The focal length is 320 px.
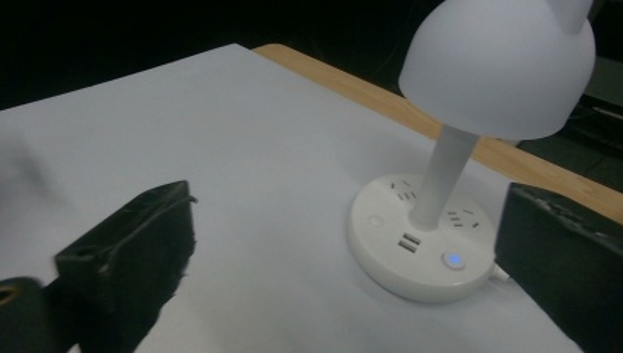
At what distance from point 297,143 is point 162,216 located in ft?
1.009

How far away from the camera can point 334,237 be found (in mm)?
279

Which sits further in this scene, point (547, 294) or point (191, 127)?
point (191, 127)

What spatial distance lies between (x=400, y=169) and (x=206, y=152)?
21.4cm

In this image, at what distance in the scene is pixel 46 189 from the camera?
0.303 m

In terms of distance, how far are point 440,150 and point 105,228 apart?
0.629 feet

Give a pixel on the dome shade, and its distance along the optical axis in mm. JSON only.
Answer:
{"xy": [498, 66], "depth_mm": 138}

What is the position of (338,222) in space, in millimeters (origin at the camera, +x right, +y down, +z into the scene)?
(25, 42, 291)

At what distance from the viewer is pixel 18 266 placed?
24.4 cm

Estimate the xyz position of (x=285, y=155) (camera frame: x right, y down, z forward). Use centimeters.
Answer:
(-2.8, -2.3, 35.7)

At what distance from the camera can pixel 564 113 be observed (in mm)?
153

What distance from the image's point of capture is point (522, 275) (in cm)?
7.9

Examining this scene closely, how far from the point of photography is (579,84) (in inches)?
5.83

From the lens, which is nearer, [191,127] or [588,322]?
[588,322]

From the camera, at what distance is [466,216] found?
10.35 inches

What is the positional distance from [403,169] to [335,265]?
144 millimetres

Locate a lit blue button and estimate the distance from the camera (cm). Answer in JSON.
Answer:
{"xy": [453, 259], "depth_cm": 23.0}

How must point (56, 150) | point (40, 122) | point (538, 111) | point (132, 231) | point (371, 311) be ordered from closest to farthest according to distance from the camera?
point (132, 231)
point (538, 111)
point (371, 311)
point (56, 150)
point (40, 122)

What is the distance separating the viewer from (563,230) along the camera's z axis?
69 millimetres
